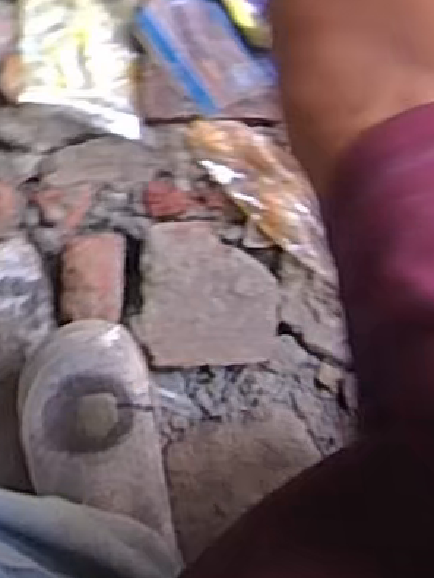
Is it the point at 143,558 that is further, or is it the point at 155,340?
the point at 155,340

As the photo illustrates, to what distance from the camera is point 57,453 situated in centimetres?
65.7

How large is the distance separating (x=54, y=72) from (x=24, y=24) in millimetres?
41

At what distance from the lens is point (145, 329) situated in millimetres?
674

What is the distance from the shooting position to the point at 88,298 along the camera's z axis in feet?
2.205

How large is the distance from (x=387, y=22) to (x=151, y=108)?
39.5 centimetres

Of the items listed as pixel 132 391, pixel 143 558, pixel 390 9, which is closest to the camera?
pixel 390 9

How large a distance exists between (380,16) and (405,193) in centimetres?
6.1

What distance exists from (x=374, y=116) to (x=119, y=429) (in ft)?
1.285

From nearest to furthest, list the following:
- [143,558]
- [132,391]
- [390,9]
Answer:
[390,9]
[143,558]
[132,391]

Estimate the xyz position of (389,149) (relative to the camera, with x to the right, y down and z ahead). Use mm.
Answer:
(52, -42, 285)

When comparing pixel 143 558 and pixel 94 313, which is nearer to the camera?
pixel 143 558

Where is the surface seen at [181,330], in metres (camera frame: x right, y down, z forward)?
(-0.026, 0.030, 0.687)

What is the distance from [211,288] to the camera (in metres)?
0.688

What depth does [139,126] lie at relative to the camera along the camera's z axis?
677 millimetres

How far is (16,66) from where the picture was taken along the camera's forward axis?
0.647m

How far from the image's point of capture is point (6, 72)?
64.6cm

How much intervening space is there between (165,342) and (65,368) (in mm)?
82

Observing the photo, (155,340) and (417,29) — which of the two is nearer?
(417,29)

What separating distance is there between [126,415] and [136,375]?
1.10 inches

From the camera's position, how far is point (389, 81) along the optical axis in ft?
0.982

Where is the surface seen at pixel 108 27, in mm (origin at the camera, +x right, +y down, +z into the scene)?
(-79, -194, 671)
